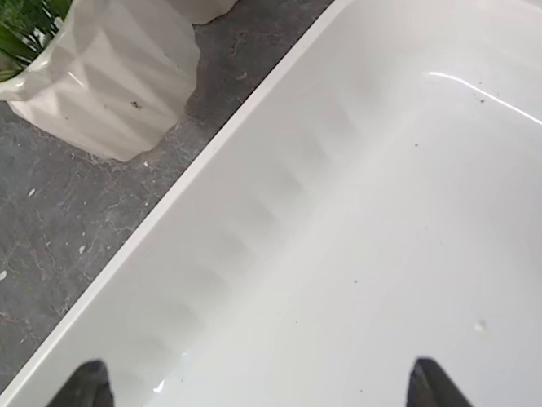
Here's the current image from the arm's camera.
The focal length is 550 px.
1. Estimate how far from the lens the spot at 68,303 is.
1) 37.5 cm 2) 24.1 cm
1
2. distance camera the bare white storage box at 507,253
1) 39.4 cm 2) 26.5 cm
2
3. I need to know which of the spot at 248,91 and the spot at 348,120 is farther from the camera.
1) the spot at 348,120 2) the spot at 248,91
2
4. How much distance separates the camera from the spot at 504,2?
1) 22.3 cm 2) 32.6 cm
1
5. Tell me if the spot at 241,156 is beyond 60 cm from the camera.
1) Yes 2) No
2
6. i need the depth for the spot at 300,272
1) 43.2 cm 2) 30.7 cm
2
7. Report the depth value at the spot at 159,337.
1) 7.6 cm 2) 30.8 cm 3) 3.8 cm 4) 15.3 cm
2
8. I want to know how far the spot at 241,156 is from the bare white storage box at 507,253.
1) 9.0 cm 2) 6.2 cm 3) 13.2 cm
3
